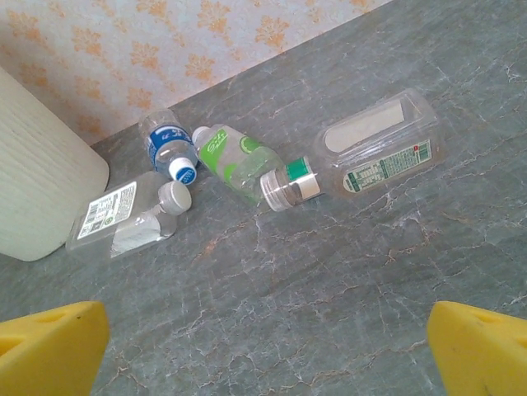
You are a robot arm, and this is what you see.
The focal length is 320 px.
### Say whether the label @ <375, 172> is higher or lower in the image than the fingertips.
The label @ <375, 172> is higher in the image.

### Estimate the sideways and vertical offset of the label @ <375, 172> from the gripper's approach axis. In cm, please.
The alignment correction needed for the label @ <375, 172> in the tool frame is 9.4 centimetres right and 3.2 centimetres down.

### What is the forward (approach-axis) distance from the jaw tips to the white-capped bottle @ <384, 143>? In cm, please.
Ignoring sideways offset, the white-capped bottle @ <384, 143> is ahead of the fingertips along the approach axis by 18.5 centimetres.

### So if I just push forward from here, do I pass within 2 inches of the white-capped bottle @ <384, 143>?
No.

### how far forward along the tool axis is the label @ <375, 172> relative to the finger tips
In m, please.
Projected onto the approach axis, the distance from the fingertips to the label @ <375, 172> comes to 0.189 metres.

